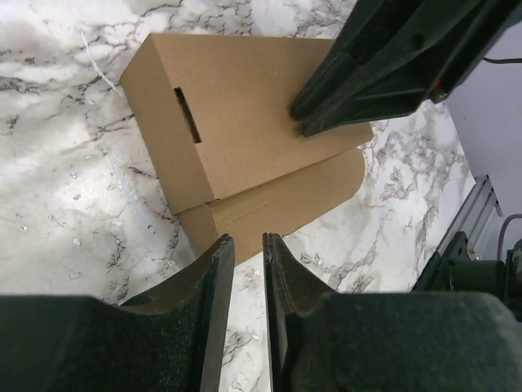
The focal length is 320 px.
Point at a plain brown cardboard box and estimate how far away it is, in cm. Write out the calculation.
Location: (238, 83)
Edges: (218, 36), (274, 179)
Apparent span = √((274 - 218)² + (179 - 36)²) = 154 px
Real span ≈ 9.0 cm
Distance from the camera = focal length × real span / apparent span = 320 × 9.0 / 154 = 18.7 cm
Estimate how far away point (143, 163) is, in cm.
19.8
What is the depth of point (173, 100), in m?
0.16
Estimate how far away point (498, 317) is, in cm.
3.3
